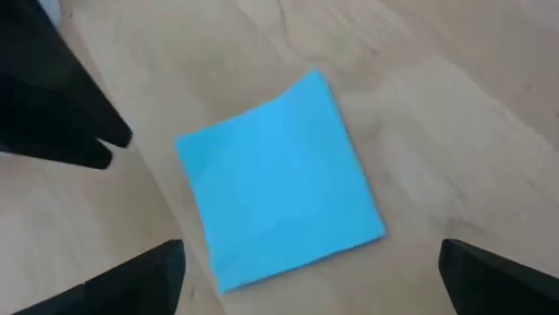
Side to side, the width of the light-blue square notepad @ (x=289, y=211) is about 7.5 centimeters.
